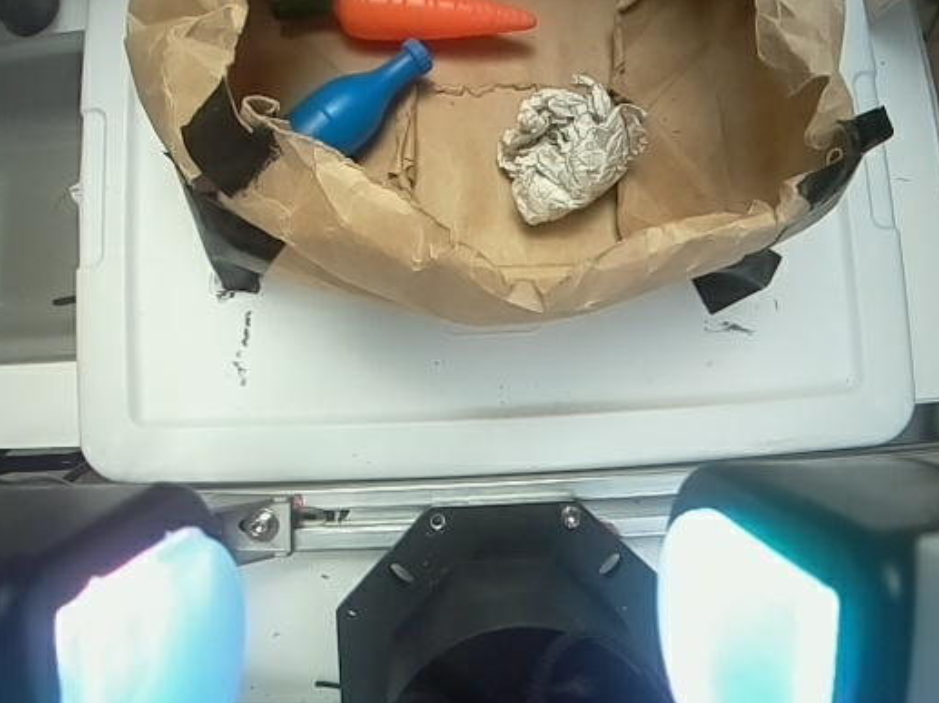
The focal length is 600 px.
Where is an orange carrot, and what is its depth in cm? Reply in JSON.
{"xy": [375, 6], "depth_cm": 27.7}
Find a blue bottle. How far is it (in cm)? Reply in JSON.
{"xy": [342, 111], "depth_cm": 25.9}
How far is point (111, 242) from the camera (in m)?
0.305
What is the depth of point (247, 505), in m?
0.285
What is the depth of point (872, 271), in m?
0.291
